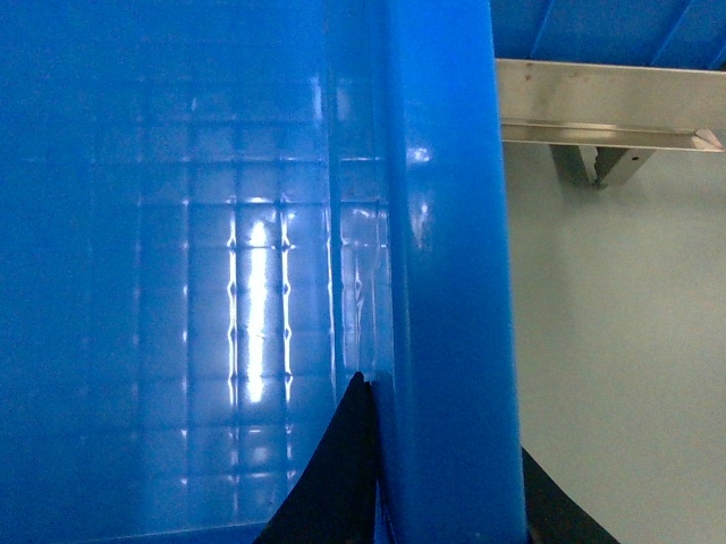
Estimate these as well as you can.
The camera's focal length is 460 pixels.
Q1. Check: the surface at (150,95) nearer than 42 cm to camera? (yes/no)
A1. Yes.

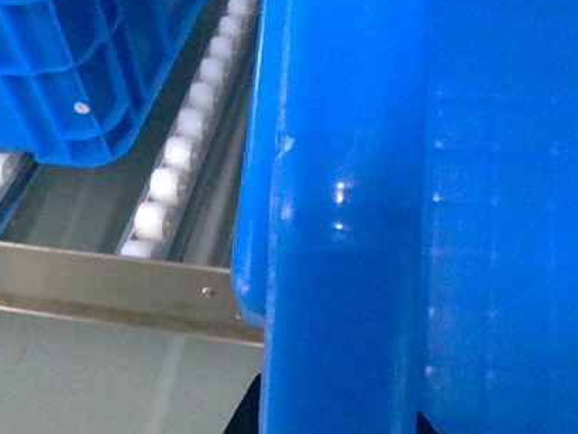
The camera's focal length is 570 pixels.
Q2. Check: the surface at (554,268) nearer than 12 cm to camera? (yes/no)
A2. No.

